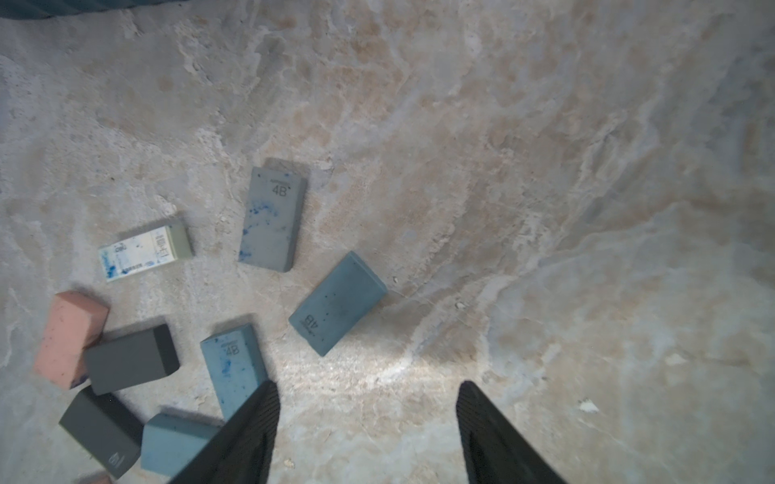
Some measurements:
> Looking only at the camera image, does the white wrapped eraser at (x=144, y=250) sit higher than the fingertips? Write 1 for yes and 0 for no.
1
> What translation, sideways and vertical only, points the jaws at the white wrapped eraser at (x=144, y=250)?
left by 4.5 inches / up by 0.9 inches
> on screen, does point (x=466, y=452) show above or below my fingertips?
below
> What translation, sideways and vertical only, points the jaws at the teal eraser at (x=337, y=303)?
left by 0.7 inches / up by 0.2 inches
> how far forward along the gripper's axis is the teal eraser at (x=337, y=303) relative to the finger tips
about 1.6 inches
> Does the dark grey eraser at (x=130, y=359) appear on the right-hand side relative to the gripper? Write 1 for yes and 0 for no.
0
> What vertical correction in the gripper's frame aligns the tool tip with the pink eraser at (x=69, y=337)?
down by 0.8 inches
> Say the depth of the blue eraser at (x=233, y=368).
about 5.4 inches
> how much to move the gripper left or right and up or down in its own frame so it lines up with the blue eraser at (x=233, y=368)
left by 2.7 inches / down by 1.0 inches
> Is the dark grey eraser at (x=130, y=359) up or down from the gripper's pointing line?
down
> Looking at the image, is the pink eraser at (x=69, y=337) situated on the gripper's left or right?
left
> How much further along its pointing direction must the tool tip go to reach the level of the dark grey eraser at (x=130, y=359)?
about 1.5 inches
